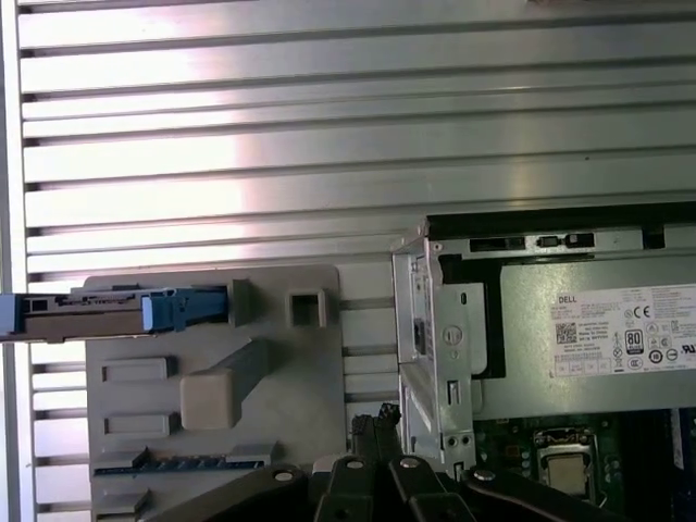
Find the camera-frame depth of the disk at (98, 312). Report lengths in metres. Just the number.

0.217

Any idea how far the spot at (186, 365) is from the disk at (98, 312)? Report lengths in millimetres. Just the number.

157

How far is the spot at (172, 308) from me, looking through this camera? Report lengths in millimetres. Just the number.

225

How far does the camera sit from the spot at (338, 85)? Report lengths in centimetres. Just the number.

37.6

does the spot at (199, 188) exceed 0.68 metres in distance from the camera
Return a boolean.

False

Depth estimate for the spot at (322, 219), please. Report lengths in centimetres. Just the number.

37.4

